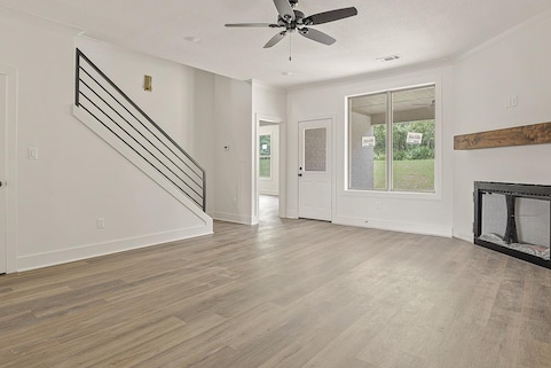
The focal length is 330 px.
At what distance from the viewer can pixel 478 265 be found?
402 centimetres

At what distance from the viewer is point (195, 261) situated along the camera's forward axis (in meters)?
4.14

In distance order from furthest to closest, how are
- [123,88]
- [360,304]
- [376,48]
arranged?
[123,88] → [376,48] → [360,304]

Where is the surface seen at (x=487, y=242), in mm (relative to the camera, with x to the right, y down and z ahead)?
(3018, 827, 4782)

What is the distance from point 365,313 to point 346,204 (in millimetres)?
4260

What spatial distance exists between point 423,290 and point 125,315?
2.65 m

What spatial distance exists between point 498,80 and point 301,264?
369 cm

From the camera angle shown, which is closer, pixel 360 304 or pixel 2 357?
pixel 2 357

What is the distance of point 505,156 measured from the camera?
14.7ft

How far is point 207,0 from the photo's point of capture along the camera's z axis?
11.2 feet

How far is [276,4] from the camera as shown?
3.09 meters

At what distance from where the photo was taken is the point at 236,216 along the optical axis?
7.09 m

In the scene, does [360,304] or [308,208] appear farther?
[308,208]

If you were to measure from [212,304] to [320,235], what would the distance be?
315 cm

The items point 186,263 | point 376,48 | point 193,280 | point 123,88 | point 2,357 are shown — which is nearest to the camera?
point 2,357

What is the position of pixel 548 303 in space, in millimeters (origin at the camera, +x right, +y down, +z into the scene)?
(2361, 1029, 2931)

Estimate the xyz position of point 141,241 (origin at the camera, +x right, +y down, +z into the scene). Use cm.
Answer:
(-201, 85, 494)

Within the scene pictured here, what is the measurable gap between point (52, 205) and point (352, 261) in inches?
148

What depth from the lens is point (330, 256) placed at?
440 cm

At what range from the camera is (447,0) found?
3.48m

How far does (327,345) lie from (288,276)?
139 centimetres

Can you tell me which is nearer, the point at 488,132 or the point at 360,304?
the point at 360,304

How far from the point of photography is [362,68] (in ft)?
19.4
